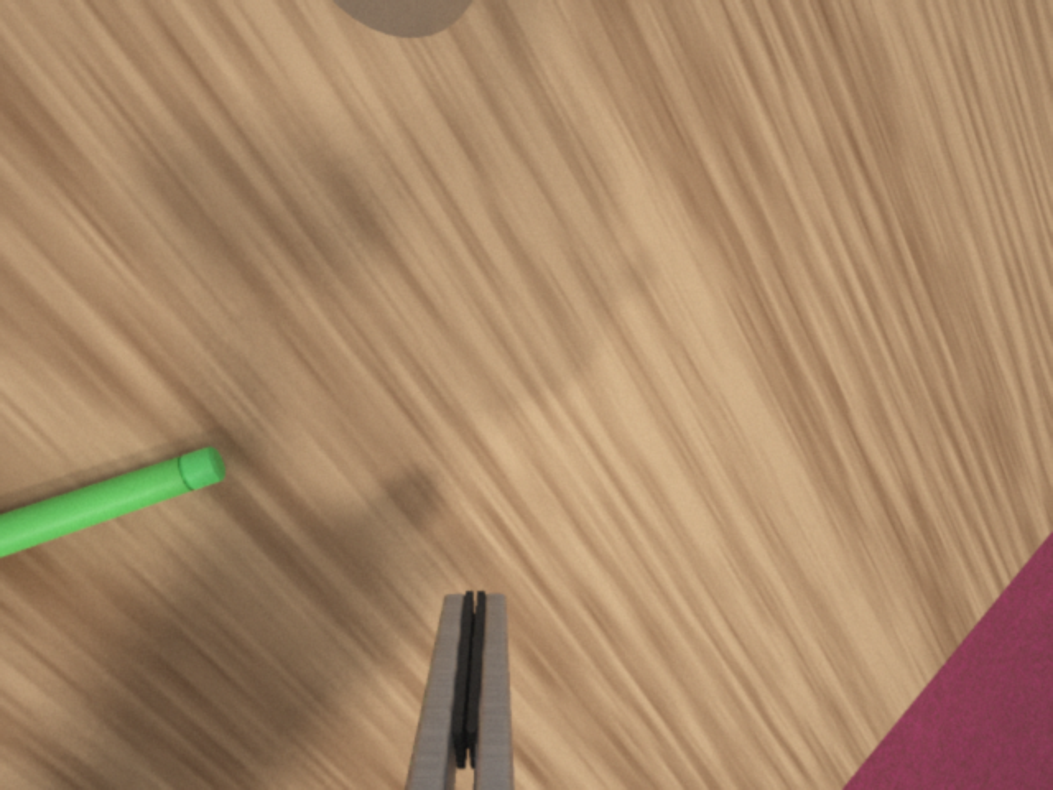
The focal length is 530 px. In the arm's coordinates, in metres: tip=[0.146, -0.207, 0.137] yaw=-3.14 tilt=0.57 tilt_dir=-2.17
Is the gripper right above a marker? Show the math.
Marker: at (109, 499)
Spot straight below the gripper: (425, 519)
Error right in the picture ≈ -0.091 m
Error up in the picture ≈ 0.020 m
Picture right, in the arm's axes = (cos(yaw), sin(yaw)) = (cos(-3.14), sin(-3.14)) = (-1.000, -0.002)
Picture up, in the arm's axes = (-sin(yaw), cos(yaw)) = (0.002, -1.000)
Move = error right × picture right + error up × picture up = -0.091 × (-1.000, -0.002) + 0.020 × (0.002, -1.000) = (0.091, -0.020) m
New position = tip + move = (0.146, -0.207) + (0.091, -0.020) = (0.237, -0.227) m
Length of the move = √(0.091² + (-0.020)²) = 0.093 m
Lined up (within 0.02 m)? 0.093 ≥ 0.02, so no
